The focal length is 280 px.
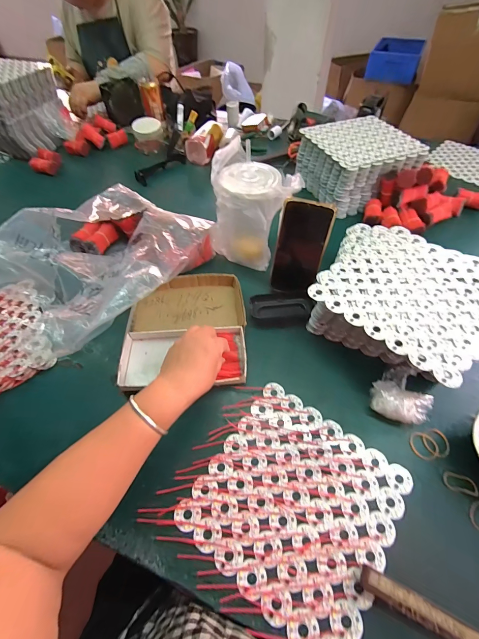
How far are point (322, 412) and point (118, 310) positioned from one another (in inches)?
13.23

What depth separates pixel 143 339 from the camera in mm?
469

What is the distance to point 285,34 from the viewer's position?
156.4 cm

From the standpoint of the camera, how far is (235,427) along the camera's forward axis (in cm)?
38.7

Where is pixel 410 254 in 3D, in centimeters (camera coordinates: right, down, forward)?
(27.7, -10.5, 46.0)

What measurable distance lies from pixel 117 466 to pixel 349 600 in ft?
0.88

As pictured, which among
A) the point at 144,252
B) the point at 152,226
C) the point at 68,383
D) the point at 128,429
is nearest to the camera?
the point at 128,429

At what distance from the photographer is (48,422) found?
0.42 metres

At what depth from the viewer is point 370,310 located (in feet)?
1.30

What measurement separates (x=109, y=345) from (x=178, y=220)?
0.27 metres

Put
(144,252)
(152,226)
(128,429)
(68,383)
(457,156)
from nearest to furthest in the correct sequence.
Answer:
1. (128,429)
2. (68,383)
3. (144,252)
4. (152,226)
5. (457,156)

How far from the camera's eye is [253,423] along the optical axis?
39.4cm

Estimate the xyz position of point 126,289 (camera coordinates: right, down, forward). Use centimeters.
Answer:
(-17.7, -4.7, 44.8)

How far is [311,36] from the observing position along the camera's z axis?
1541 millimetres

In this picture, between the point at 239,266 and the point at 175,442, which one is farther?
the point at 239,266

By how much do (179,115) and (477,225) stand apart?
2.852ft

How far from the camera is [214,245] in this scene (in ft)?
1.93

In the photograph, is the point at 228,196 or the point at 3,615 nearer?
the point at 3,615

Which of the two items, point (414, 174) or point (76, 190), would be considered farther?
point (76, 190)

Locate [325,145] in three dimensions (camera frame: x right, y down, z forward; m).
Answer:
(0.199, -0.404, 0.655)

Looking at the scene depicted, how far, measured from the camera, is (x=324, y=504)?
13.30 inches

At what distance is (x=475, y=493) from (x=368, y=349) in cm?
20.6

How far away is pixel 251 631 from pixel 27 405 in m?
0.38
